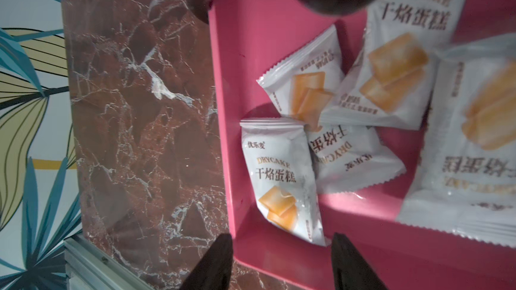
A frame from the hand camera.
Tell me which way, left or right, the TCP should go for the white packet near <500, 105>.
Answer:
Right
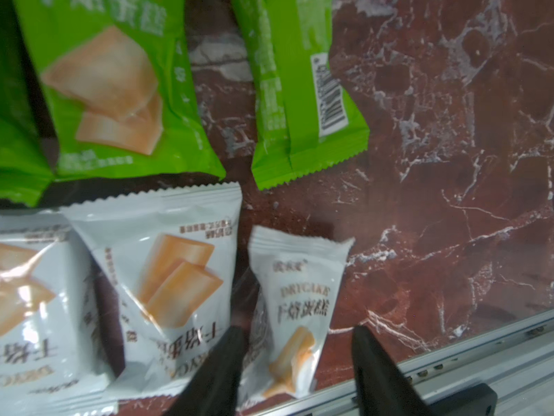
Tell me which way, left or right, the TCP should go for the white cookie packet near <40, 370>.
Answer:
Left
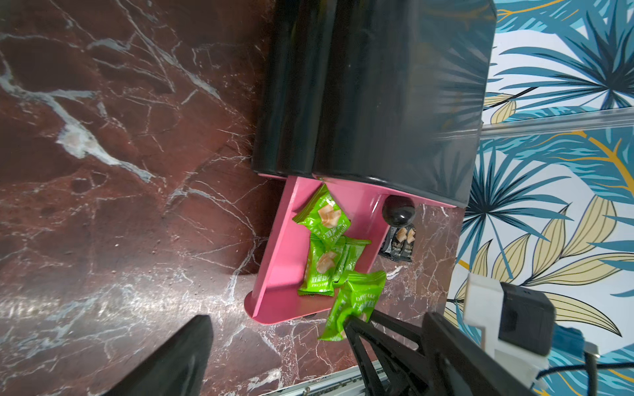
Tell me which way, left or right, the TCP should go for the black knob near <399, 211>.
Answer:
Right
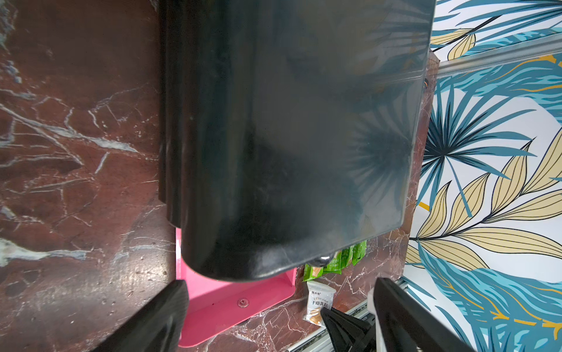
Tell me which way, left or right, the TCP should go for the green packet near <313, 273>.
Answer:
Right
